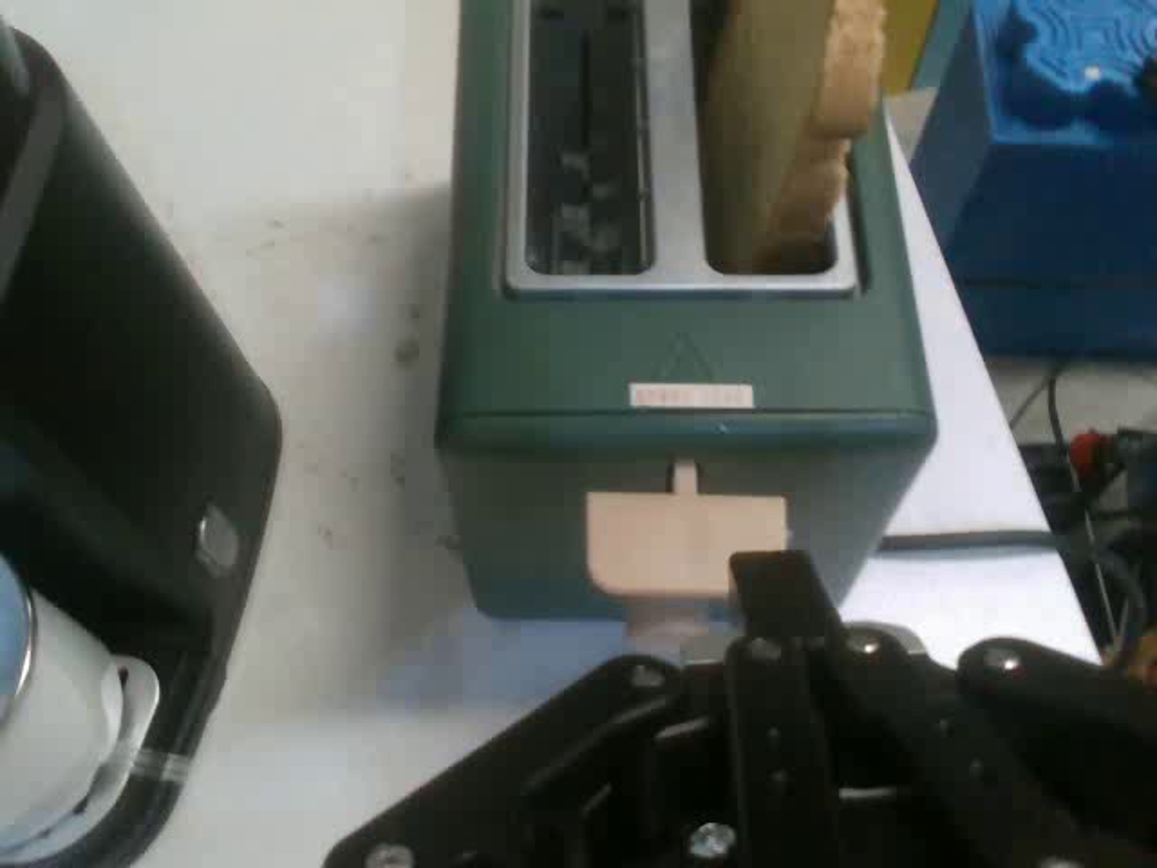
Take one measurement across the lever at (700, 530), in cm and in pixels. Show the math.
Real span: about 5.0 cm
Opposite edges: (587, 535), (787, 527)
Span in pixels = sqrt((787 - 587)^2 + (535 - 527)^2) = 200 px
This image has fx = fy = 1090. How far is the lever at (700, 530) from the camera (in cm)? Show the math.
Depth = focal length * real span / span in pixels = 1090 * 5.0 / 200 = 27.2 cm
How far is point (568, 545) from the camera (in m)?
0.329
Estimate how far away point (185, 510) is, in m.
0.360
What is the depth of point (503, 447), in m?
0.272
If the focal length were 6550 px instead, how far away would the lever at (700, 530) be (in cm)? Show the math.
Depth = focal length * real span / span in pixels = 6550 * 5.0 / 200 = 163.8 cm
